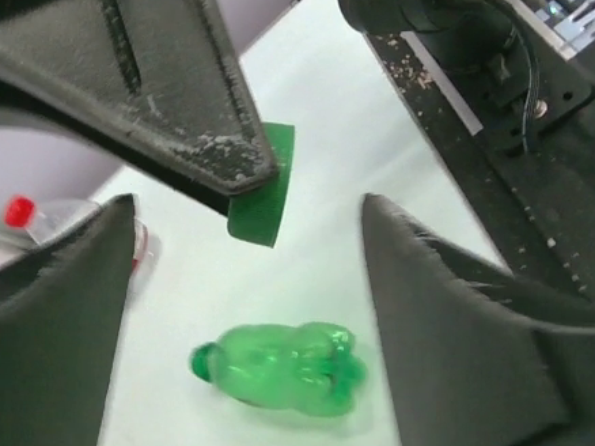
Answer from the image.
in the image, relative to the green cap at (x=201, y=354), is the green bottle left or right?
right
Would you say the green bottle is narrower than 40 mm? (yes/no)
no
